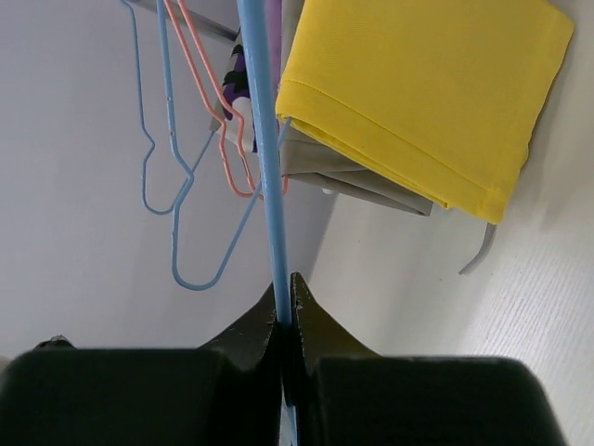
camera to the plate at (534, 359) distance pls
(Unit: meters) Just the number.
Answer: Not found.
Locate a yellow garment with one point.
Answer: (426, 92)
